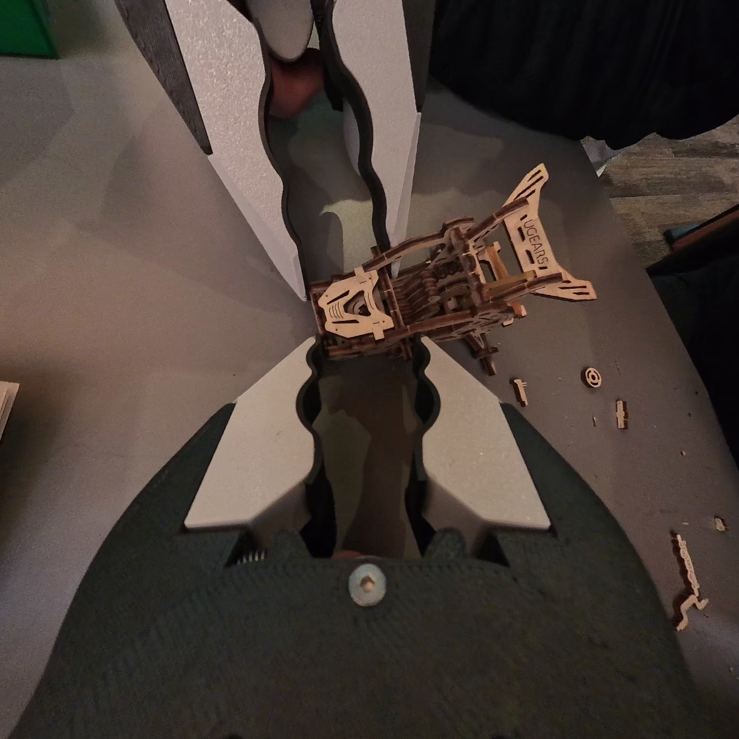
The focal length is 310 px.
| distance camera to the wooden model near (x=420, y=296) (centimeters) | 14.6 |
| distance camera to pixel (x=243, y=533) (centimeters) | 6.1 |
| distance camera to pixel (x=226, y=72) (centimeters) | 10.1 |
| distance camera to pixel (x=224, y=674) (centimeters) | 4.1 |
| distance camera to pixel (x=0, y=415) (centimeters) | 9.8 |
